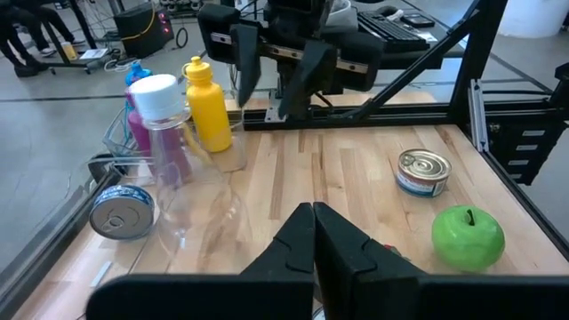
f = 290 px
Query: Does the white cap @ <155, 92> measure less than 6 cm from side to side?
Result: yes
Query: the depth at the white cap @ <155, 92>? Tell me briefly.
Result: Approximately 18.8 cm.
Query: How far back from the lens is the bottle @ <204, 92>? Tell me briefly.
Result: Estimated at 55.2 cm.
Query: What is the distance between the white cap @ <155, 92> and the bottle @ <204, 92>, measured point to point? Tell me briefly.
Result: Around 38.1 cm.
